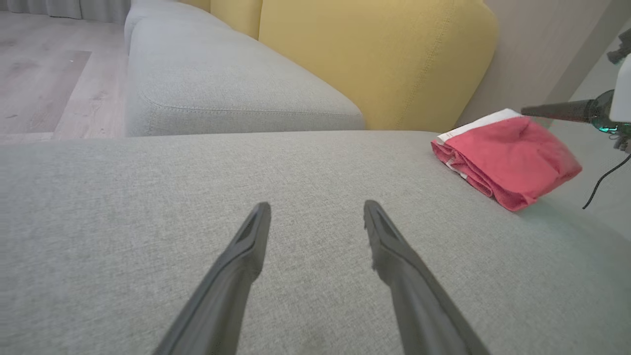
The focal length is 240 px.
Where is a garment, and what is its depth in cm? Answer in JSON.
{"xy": [507, 158], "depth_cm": 32.4}
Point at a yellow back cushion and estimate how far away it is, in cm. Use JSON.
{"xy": [375, 59], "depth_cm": 69.3}
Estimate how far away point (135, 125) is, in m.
0.433
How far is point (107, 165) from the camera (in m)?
0.200
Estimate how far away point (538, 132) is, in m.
0.318
